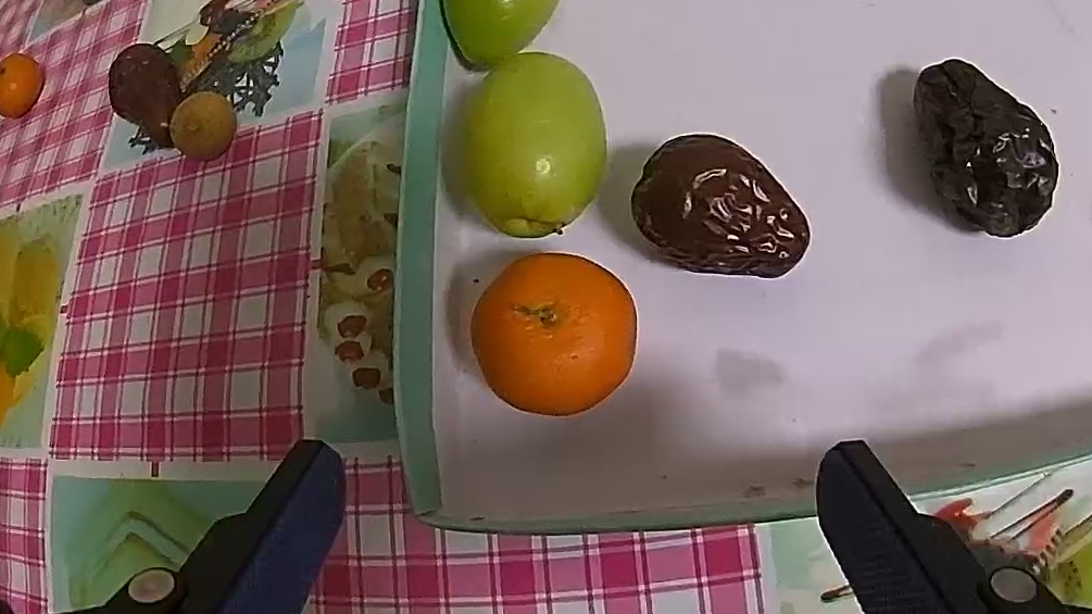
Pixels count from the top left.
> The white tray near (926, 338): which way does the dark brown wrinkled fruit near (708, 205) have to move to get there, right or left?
right
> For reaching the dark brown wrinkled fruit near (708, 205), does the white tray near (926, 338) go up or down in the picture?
up
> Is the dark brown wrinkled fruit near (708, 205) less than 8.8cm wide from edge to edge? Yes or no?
yes
